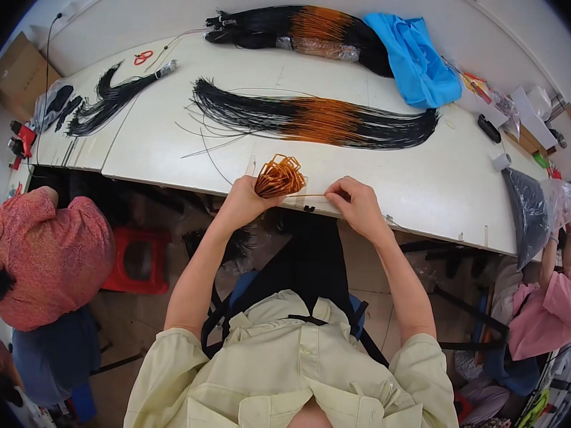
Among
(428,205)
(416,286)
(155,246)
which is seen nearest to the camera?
(416,286)

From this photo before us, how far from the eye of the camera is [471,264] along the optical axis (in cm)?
106.0

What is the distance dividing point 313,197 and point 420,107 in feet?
1.307

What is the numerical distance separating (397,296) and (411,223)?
0.491 ft

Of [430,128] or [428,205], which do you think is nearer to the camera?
[428,205]

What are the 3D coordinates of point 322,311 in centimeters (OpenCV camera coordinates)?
(8.2, 22.1, 45.4)

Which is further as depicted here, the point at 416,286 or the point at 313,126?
the point at 313,126

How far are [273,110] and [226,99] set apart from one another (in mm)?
121

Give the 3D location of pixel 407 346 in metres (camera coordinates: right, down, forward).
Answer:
(0.193, 0.207, 0.259)

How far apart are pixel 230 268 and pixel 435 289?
1.176m

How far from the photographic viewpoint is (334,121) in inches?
16.82

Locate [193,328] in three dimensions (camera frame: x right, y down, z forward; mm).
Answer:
(-160, 194, 315)

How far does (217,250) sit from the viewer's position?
0.322 meters

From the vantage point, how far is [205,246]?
314mm

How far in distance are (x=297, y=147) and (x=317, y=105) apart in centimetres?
11.9

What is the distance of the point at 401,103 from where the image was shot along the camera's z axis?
18.02 inches

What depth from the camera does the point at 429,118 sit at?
0.447 metres

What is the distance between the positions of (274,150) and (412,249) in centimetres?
105.7

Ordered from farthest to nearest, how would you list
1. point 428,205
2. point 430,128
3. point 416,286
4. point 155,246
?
point 155,246
point 430,128
point 428,205
point 416,286

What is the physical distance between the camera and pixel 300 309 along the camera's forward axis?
0.450 meters

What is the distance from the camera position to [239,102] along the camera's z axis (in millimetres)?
449

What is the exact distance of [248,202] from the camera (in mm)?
318

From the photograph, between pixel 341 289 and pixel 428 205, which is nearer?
pixel 428 205
